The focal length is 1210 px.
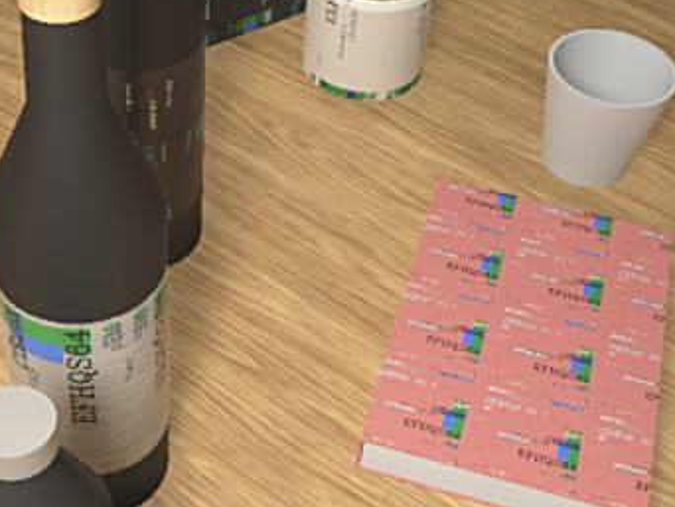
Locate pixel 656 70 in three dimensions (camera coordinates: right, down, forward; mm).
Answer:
(208, -120, 806)

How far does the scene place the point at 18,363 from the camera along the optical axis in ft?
1.745

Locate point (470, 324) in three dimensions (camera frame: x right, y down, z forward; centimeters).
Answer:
(7.5, 4.0, 68.8)

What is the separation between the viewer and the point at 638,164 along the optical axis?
2.762 feet

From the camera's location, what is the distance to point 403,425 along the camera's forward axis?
633 mm

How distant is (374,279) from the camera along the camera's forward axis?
2.432ft

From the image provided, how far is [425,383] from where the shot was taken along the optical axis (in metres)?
0.654

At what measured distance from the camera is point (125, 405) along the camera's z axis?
1.795 feet

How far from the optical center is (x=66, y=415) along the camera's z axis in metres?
0.542

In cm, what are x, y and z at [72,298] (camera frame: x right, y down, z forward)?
(-10.8, 1.8, 48.7)

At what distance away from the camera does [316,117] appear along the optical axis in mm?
846

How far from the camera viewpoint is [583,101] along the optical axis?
2.504 feet

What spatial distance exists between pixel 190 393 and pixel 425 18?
12.65 inches
